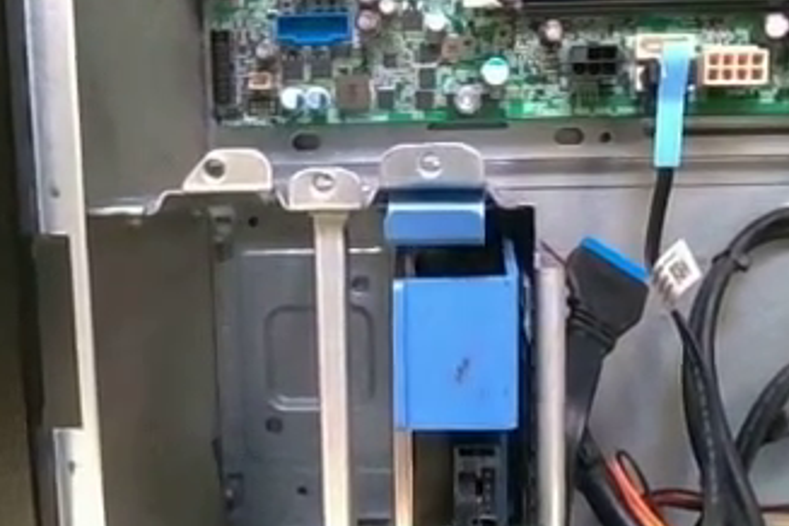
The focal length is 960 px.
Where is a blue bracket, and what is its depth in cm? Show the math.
Pixel: (452, 324)
Opposite edges: (456, 278), (456, 430)
Apparent size = 430 - 278 = 152 px
True size: about 2.6 cm
Depth = focal length * true size / apparent size = 960 * 2.6 / 152 = 16.4 cm
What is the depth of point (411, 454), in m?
0.171
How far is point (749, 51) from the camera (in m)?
0.280
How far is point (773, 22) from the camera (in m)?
0.278
